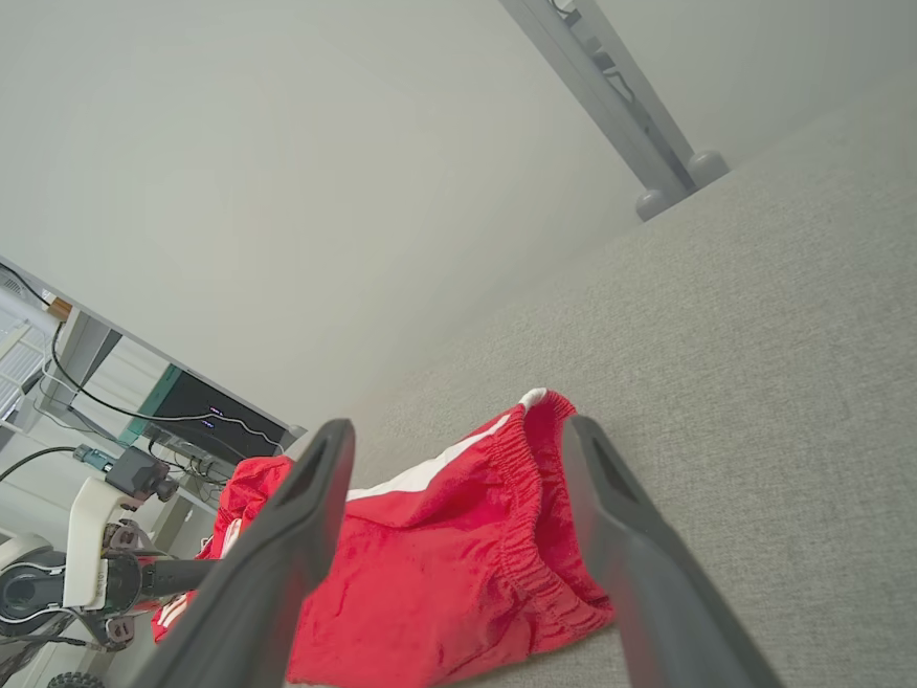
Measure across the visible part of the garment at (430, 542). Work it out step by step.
True size ≈ 12.3 cm
Edges: (408, 471), (472, 675)
Size in the image = √((472 − 408)² + (675 − 471)²) = 214 px
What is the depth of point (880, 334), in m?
0.204
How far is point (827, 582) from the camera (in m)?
0.166
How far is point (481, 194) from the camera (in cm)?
69.6
